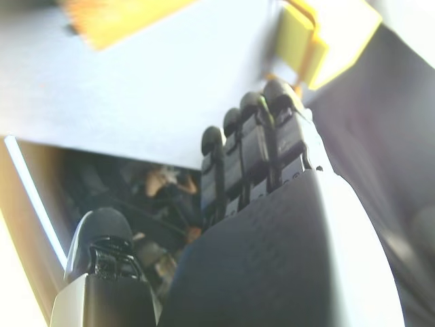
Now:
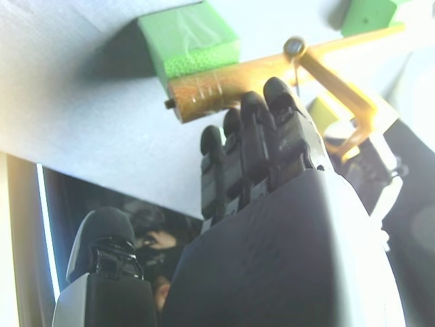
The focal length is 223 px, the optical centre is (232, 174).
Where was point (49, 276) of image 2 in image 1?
[50, 242]
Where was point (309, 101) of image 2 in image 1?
[278, 14]
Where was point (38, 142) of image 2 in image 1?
out of view
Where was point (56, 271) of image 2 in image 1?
[55, 236]
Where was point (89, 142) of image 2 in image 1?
[29, 100]
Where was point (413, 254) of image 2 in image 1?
[404, 172]
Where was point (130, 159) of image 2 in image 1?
[85, 113]
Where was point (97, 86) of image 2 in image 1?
[6, 28]
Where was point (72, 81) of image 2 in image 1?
out of view
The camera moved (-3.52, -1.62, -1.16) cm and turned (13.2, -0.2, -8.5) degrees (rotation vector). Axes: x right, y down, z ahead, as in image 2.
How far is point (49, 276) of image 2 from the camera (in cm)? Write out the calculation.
In image 1: (50, 242)
Lens distortion: small
Without the rotation = (50, 242) rotated by (-13.2, 0.2, 8.5) degrees = (22, 271)
Parallax in x = 22 - 49 = -27 px
Pixels from centre = 22 - 232 = -210 px
Depth = (focal length * move right - pixels from centre * move ahead) / parallax = (223 * (-3.52) - (-210) * (-1.16)) / (-27) = (-784.96 - 243.6) / (-27) = -1028.56 / (-27) = 38.1 cm
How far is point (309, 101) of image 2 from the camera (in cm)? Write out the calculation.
In image 1: (278, 14)
Lens distortion: small
Without the rotation = (278, 14) rotated by (-13.2, 0.2, 8.5) degrees = (290, 89)
Parallax in x = 290 - 309 = -19 px
Pixels from centre = 290 - 232 = 58 px
Depth = (focal length * move right - pixels from centre * move ahead) / parallax = (223 * (-3.52) - 58 * (-1.16)) / (-19) = (-784.96 - (-67.28)) / (-19) = -717.68 / (-19) = 37.8 cm
